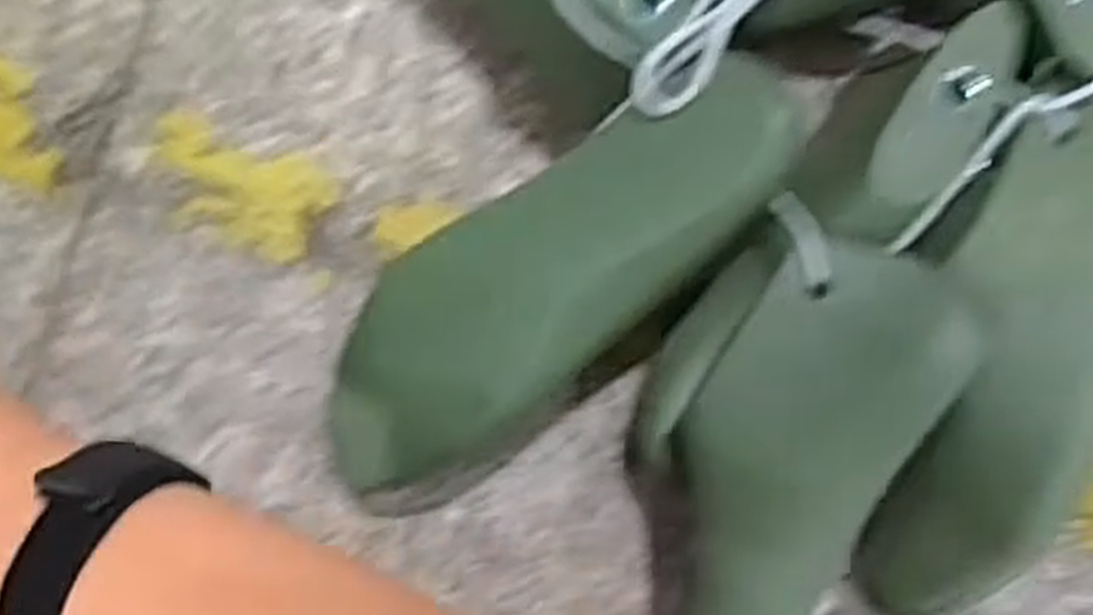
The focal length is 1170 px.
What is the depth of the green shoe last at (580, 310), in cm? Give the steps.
Edge pixels: (330, 453), (795, 92)
Actual size ≈ 21.1 cm
Size in pixels = √((795 − 330)² + (453 − 92)²) = 589 px
Distance from the camera = focal length × actual size ÷ size in pixels = 1170 × 21.1 ÷ 589 = 41.9 cm
